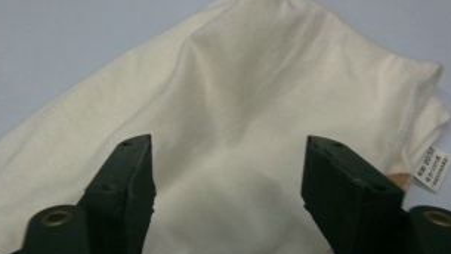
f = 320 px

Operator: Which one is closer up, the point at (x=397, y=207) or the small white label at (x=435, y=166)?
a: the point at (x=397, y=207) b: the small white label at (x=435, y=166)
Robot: a
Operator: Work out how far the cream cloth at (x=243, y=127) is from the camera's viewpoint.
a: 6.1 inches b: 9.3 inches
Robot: a
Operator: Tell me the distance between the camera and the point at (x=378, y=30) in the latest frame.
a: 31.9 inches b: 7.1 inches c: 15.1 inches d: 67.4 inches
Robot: b
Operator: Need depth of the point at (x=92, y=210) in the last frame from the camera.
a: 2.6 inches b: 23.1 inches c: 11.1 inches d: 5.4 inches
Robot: a
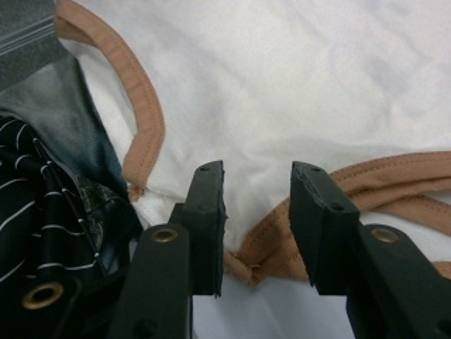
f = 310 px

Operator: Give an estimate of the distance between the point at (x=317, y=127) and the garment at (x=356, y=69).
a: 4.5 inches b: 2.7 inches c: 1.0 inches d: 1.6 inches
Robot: d
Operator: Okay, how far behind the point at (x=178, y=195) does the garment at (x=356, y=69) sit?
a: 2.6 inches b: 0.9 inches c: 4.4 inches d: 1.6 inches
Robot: d
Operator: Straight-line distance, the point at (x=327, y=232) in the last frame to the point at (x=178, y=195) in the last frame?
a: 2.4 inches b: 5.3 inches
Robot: a
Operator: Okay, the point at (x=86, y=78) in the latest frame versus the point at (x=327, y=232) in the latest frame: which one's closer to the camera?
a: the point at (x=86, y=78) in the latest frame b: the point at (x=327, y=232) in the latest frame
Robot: b
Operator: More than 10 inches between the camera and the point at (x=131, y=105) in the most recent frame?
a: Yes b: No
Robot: b
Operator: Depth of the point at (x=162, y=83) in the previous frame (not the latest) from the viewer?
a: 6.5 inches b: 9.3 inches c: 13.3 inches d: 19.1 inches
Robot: a
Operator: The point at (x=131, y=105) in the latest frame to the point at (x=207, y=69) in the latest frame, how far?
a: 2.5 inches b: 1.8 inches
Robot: b
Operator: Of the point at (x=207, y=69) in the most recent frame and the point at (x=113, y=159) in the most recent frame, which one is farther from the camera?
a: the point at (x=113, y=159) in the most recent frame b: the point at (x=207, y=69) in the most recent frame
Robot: a
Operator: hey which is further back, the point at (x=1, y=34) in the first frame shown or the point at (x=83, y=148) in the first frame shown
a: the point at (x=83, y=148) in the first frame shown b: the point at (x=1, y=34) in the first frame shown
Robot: b
